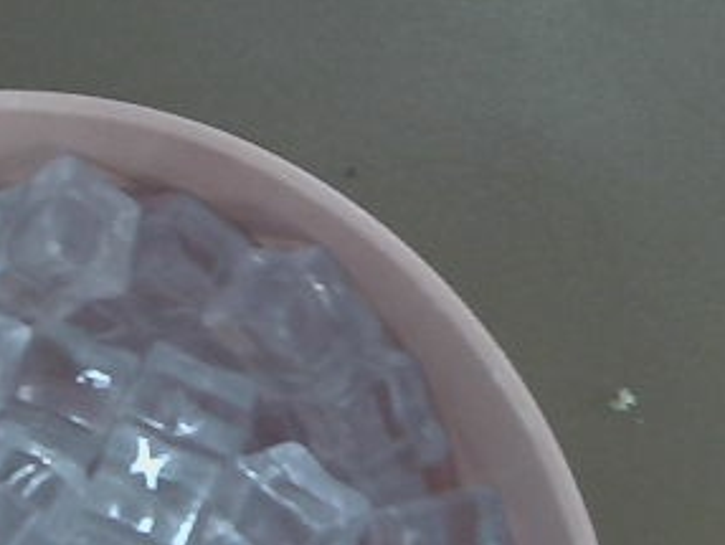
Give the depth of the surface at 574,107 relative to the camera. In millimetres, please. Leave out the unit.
302
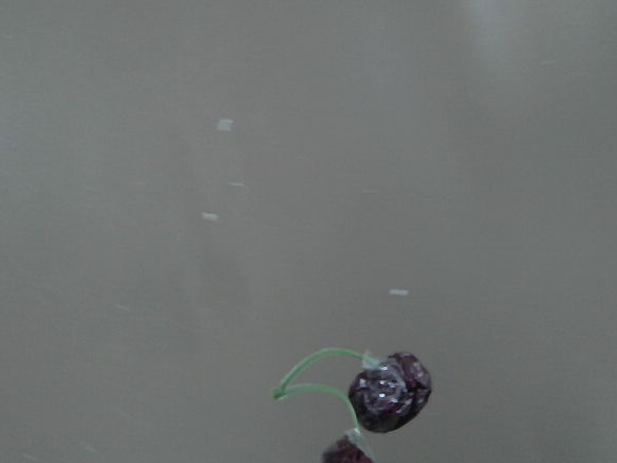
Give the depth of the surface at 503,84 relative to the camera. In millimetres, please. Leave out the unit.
319
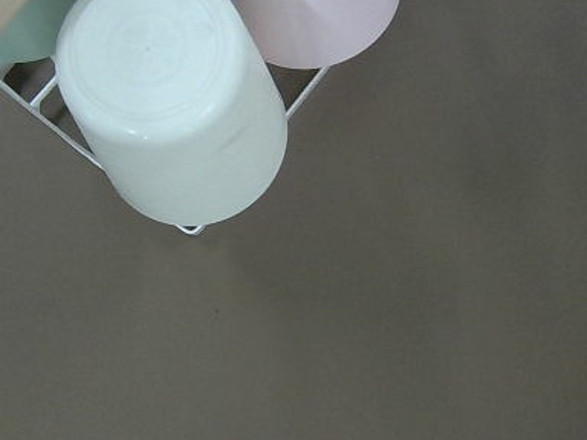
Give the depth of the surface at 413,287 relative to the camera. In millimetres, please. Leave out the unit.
362
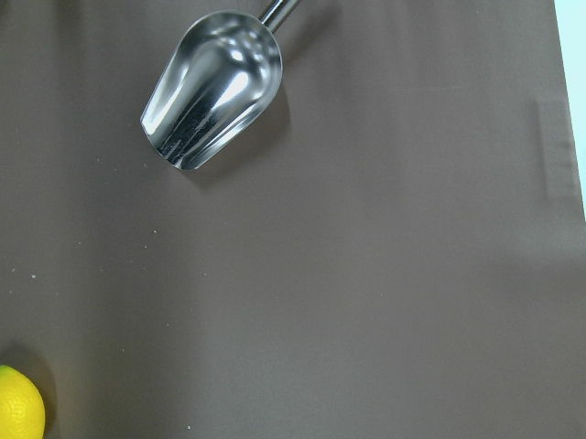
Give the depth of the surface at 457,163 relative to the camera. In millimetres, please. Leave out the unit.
408
